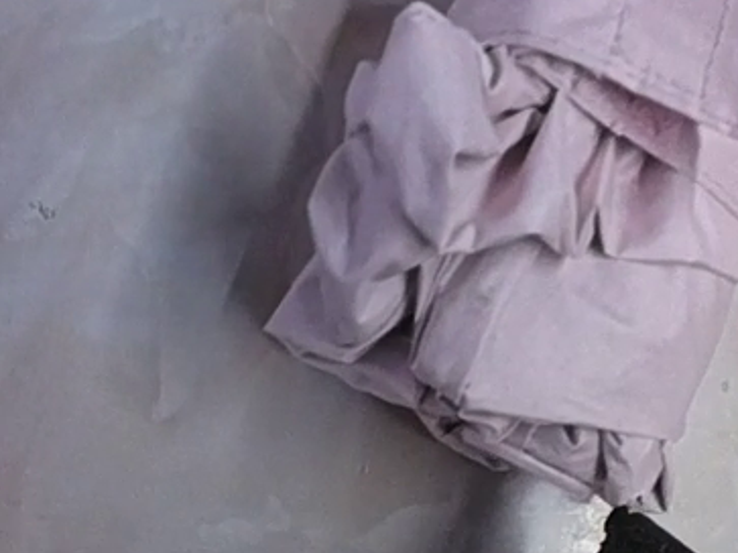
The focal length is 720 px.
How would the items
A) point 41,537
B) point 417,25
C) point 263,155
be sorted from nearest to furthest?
point 417,25 < point 41,537 < point 263,155

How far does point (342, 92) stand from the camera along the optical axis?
0.14 metres

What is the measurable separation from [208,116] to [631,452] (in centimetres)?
9.4

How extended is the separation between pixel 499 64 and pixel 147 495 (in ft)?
0.29

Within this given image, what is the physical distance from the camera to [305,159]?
0.431 ft

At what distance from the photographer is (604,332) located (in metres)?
0.09

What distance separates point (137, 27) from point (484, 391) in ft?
0.32

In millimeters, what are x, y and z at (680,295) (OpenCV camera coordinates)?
(45, 3, 99)

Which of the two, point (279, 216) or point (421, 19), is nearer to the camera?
point (421, 19)

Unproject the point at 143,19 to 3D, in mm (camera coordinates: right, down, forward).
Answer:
(-45, -52, 133)

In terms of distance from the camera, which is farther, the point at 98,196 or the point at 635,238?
the point at 98,196

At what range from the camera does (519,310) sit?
0.09m

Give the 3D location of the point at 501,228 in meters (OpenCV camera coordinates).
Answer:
(0.016, -0.006, 0.086)

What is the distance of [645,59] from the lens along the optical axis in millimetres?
90

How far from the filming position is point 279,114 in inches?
5.22

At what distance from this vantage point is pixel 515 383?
0.09m

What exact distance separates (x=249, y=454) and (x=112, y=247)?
4.4cm

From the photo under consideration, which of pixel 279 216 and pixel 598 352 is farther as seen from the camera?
pixel 279 216

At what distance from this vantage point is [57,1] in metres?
0.13

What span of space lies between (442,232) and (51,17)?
10.1 cm

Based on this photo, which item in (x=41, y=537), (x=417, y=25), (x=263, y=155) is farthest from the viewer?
(x=263, y=155)

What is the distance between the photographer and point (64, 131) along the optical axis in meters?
0.13

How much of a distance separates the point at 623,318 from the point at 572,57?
0.116 ft
